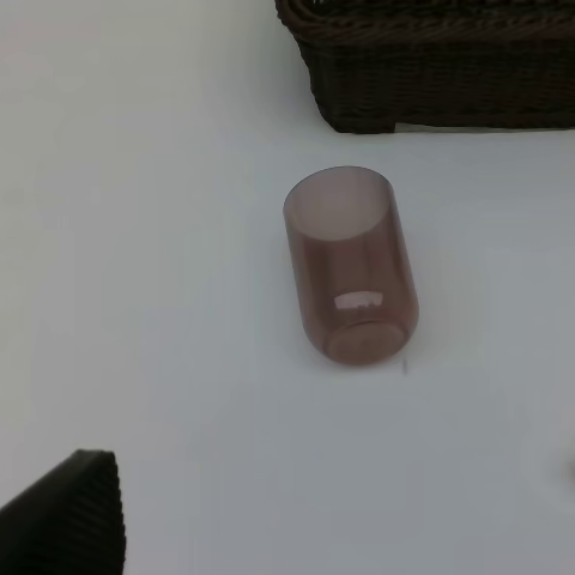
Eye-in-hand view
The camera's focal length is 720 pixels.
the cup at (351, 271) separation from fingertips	10.9 inches
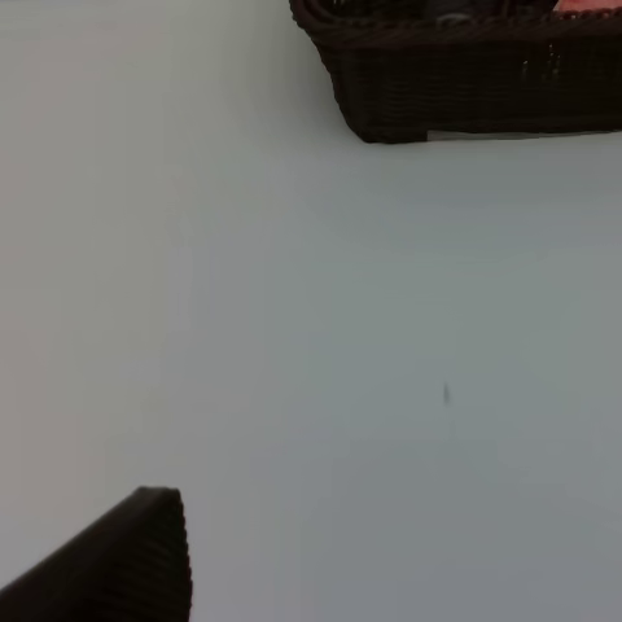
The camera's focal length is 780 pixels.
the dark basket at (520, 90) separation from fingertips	16.8 inches
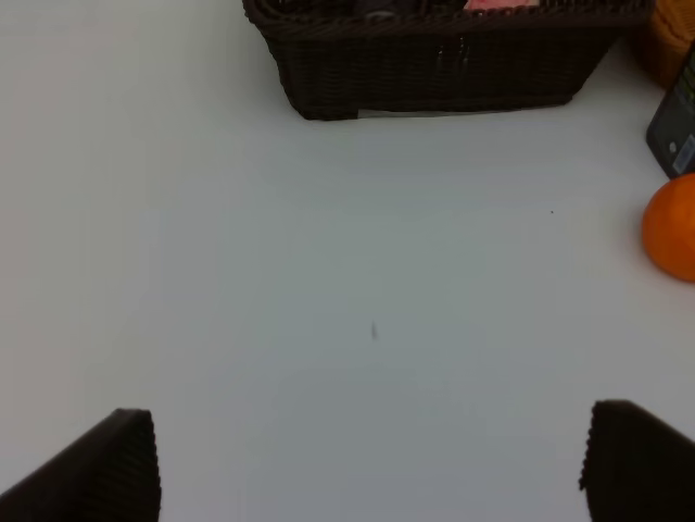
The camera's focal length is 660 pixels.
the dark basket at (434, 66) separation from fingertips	16.6 inches
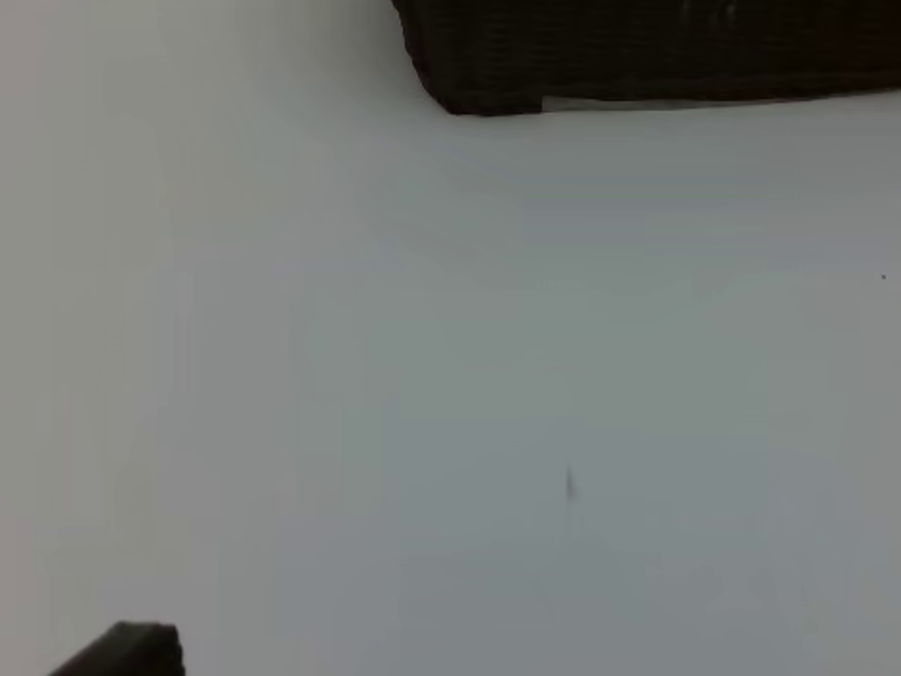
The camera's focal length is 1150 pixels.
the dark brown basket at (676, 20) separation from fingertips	16.5 inches
